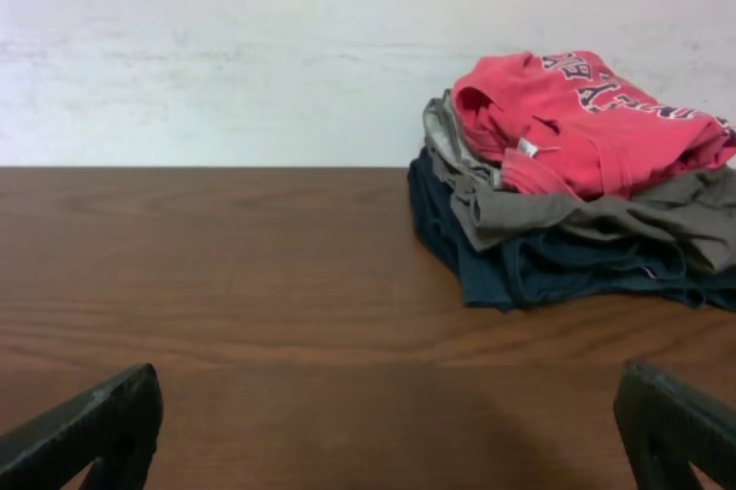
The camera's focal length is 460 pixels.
distance left right from fingers to the red fabric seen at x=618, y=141? Round it. Spell it out.
Answer:
Right seventeen centimetres.
What's the distance between the gripper's fingertips and the grey garment seen at x=691, y=212? Round it. Spell it out.
Answer:
Thirty-six centimetres.
Would the hand remain short of the red fabric following a 20 centimetres forward move along its axis? (Y/N)
Answer:
Y.
